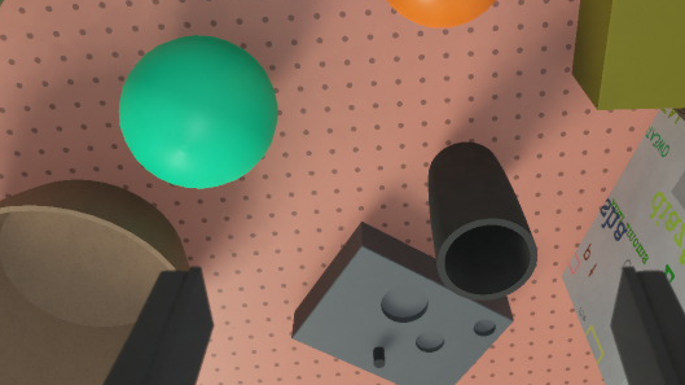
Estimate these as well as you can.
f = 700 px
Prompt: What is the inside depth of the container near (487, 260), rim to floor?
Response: 0.070 m

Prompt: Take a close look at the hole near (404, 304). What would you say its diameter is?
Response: 0.026 m

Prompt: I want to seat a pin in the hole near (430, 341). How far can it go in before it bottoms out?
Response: 0.003 m

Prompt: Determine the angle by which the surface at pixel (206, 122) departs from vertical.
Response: 67 deg

